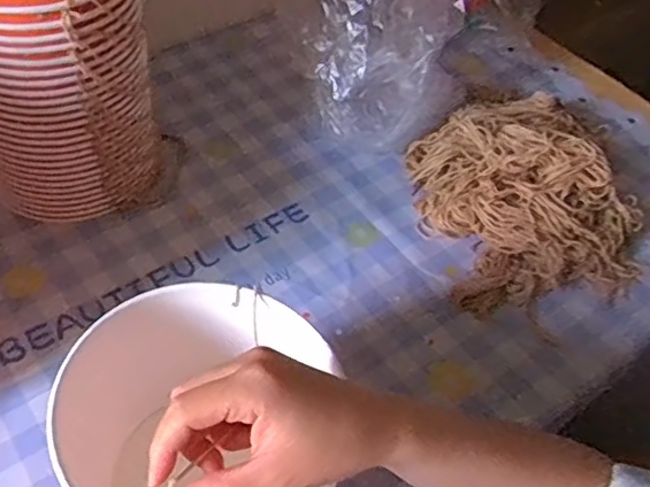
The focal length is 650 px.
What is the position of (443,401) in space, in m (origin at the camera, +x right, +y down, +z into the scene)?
(0.094, 0.128, 0.534)

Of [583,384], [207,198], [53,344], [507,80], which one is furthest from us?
[507,80]

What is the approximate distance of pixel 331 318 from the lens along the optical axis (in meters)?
0.565

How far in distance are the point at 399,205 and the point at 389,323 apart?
0.144 m

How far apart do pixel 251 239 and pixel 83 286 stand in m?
0.159

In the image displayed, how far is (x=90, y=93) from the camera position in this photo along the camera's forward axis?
49.3 cm

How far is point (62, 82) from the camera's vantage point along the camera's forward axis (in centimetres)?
48.0

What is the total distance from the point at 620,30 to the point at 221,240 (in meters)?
0.671

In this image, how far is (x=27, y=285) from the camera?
54.0cm

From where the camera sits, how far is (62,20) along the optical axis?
43.7 centimetres

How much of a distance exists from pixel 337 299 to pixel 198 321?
0.187m

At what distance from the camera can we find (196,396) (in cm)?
28.2

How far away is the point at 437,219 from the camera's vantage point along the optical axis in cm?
64.2

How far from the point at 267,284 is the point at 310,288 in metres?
0.038

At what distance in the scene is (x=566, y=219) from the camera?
2.033ft

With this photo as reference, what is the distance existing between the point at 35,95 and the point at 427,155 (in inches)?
14.80

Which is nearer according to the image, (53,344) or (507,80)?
(53,344)

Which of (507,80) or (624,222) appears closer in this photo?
(624,222)

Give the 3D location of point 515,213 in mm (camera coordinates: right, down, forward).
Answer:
(173, -27, 620)

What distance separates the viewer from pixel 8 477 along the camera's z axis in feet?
1.435

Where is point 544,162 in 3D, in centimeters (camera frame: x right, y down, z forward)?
(20.3, -7.5, 63.7)

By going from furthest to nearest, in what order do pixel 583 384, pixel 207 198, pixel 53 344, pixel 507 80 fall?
1. pixel 507 80
2. pixel 207 198
3. pixel 583 384
4. pixel 53 344

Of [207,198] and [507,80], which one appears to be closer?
[207,198]
